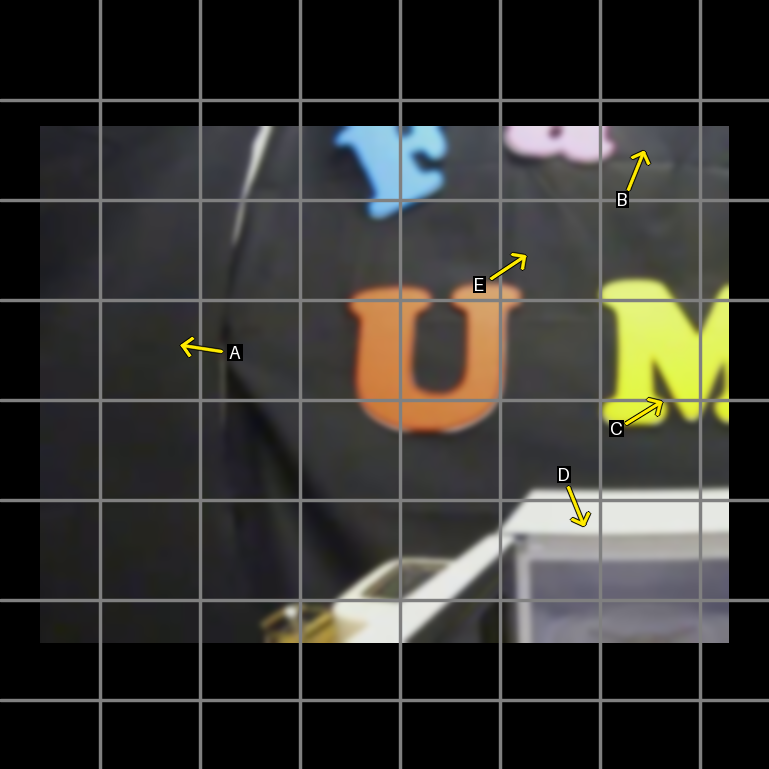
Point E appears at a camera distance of 882 mm.
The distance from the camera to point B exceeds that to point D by 401 mm.
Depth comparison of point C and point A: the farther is point A.
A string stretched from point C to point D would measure 442 mm.
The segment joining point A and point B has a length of 959 mm.
